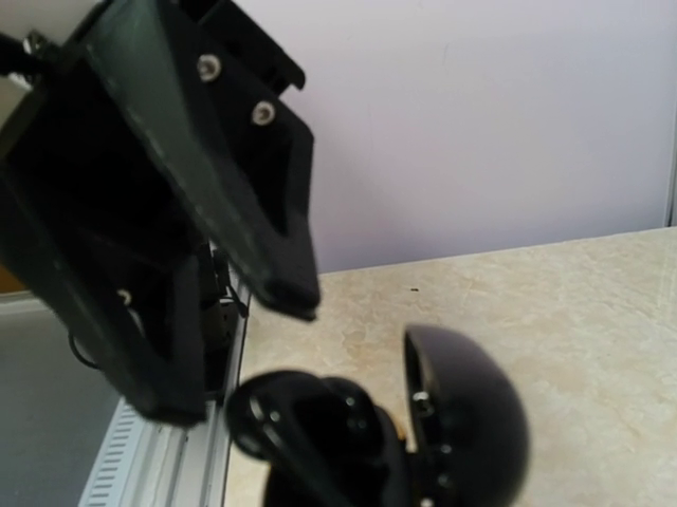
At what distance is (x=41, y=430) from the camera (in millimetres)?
515

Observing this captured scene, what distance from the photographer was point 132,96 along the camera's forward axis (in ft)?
0.35

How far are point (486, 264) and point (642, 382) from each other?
1.023ft

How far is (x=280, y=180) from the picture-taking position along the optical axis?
0.13 metres

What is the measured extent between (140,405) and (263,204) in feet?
0.18

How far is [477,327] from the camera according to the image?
2.019ft

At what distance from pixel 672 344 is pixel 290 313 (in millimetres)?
584

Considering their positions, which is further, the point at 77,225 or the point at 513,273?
the point at 513,273

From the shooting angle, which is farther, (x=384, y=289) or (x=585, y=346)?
(x=384, y=289)

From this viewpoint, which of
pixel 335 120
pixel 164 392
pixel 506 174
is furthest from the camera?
pixel 506 174

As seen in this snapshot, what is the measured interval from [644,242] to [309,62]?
57.4cm

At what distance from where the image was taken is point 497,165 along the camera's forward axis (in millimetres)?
802

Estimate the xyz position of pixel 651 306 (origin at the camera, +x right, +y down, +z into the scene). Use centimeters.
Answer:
(39.0, 6.5, 60.4)

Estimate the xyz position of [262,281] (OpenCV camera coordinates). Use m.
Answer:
(-0.012, 0.005, 0.091)

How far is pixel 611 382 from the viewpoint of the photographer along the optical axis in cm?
49.0

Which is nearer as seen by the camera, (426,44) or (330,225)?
(426,44)

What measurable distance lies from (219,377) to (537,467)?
0.33 metres

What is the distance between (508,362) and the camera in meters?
0.55

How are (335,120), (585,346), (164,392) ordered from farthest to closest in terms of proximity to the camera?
(335,120) → (585,346) → (164,392)

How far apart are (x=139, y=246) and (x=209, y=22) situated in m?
0.07

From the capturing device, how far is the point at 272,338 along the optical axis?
0.65 m

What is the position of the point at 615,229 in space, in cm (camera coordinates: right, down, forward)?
(48.5, -4.2, 86.5)

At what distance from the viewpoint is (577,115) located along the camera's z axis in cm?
77.9
